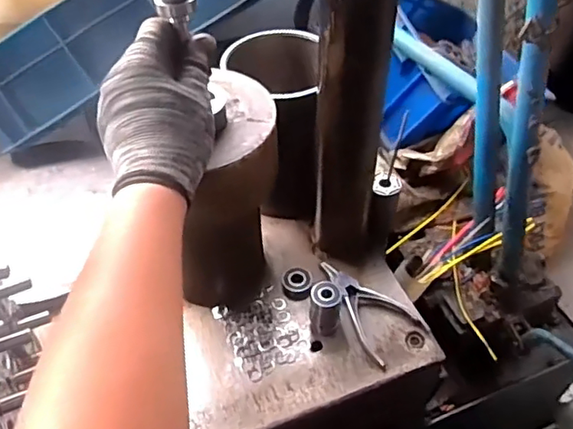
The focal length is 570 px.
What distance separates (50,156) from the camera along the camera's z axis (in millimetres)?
769

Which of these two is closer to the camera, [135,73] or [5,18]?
[135,73]

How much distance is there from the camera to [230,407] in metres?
0.55

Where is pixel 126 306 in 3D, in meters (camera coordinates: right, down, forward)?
(-0.089, 0.051, 0.318)

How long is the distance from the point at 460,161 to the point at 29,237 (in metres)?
0.59

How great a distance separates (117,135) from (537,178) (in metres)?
0.94

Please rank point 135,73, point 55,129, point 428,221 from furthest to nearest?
point 428,221 > point 55,129 > point 135,73

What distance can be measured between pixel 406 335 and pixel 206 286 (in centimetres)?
21.7

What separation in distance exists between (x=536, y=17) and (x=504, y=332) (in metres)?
0.39

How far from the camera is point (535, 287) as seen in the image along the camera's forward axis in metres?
0.74

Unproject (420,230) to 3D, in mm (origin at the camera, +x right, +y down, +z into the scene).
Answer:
(195, 24, 826)

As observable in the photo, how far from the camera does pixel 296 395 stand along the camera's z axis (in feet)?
1.83

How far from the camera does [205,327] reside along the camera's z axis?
0.61 meters

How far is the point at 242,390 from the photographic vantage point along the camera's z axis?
1.845ft

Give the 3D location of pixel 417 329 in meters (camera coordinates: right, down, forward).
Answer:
(0.138, 0.121, 0.603)

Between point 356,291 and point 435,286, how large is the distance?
16.6 centimetres

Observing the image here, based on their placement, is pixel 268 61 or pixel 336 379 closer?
pixel 336 379

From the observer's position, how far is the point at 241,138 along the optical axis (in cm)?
48.7

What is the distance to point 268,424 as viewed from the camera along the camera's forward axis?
0.54m

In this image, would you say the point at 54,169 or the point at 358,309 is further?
the point at 54,169

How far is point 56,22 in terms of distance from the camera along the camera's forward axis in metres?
0.70

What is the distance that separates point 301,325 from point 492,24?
0.36 meters

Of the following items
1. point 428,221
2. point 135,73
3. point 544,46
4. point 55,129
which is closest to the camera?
point 135,73
